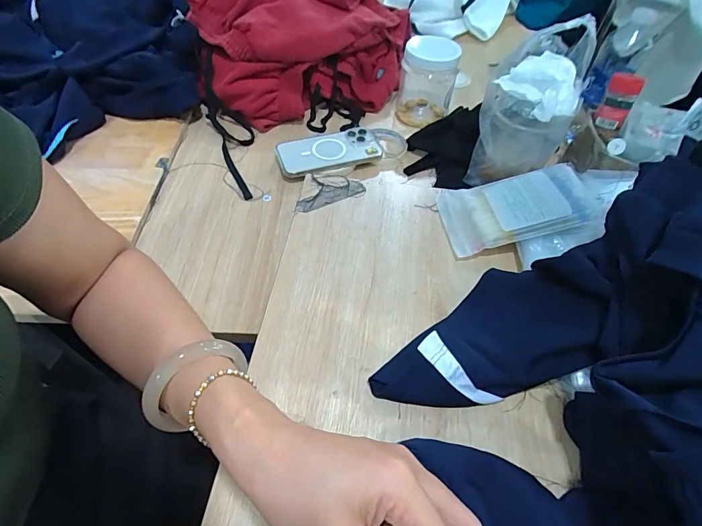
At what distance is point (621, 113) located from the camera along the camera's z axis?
558mm

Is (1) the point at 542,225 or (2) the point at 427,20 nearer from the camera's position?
(1) the point at 542,225

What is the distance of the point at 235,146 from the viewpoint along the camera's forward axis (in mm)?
663

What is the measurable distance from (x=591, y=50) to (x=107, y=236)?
1.846 ft

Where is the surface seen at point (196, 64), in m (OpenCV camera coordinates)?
(-0.269, -0.348, 0.695)

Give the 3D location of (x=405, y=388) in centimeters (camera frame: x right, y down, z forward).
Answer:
(5.1, 11.9, 37.7)

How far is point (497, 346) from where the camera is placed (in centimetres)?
38.3

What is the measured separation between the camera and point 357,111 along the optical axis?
2.427 feet

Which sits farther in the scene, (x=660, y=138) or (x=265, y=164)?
(x=265, y=164)

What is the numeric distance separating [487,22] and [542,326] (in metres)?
0.89

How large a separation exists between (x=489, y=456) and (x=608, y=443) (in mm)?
126

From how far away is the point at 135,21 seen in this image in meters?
0.73

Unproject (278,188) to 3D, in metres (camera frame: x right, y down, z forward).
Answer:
(-0.110, -0.114, 0.608)

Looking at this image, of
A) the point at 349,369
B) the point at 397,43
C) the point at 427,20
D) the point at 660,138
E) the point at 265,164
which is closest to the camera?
the point at 349,369

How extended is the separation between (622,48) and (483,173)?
29.1 cm

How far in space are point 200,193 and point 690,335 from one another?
58.7 centimetres

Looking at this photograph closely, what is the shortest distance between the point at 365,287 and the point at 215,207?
27.1 cm

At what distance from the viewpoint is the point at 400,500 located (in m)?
0.19

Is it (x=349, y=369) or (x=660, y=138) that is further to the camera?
(x=660, y=138)

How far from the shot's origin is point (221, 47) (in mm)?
656

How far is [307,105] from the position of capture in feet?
2.39

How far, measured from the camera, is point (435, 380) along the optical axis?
380 millimetres

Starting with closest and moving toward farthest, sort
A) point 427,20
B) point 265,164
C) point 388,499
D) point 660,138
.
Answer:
point 388,499 < point 660,138 < point 265,164 < point 427,20
